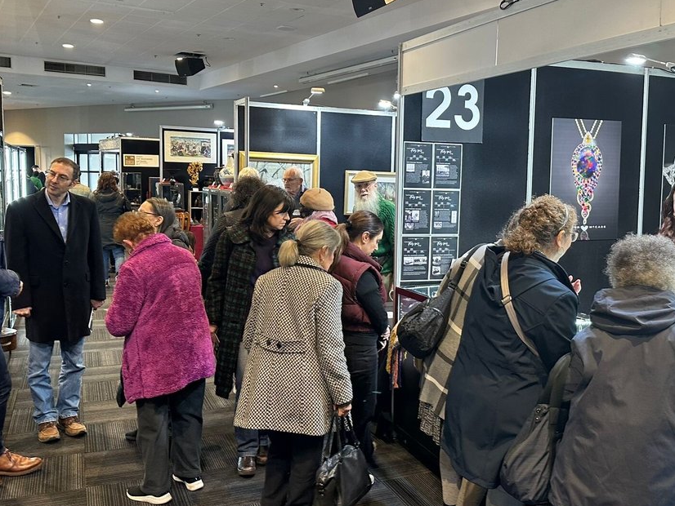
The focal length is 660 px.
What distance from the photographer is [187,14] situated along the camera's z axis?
29.3ft

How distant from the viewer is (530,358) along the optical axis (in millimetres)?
2065

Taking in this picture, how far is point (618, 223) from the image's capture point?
431 centimetres

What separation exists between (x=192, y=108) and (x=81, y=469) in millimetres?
14596

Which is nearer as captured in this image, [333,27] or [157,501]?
[157,501]

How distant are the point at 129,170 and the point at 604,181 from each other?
9.46m

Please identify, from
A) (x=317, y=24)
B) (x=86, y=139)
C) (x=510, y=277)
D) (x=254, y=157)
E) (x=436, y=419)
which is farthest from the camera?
(x=86, y=139)

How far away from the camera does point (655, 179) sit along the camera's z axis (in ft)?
14.3

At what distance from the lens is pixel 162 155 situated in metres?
10.7

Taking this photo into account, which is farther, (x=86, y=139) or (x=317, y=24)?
(x=86, y=139)

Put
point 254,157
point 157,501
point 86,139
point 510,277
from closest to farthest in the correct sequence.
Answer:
1. point 510,277
2. point 157,501
3. point 254,157
4. point 86,139

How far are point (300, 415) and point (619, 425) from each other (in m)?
1.21

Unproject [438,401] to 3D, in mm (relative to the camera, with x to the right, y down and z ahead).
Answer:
(382, 562, 2471)

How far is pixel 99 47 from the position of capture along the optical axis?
11.7 m

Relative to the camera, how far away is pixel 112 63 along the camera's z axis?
13.4m

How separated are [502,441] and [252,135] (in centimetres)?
521

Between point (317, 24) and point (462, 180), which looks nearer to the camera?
point (462, 180)

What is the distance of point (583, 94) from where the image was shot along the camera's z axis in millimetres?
4077

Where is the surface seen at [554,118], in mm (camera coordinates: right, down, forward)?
(1348, -834, 3997)

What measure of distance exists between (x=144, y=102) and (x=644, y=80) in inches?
599

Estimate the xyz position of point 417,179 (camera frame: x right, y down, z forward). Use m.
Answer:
(0.45, -0.41, 3.66)

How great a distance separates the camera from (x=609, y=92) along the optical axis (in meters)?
4.16

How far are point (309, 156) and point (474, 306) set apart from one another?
197 inches
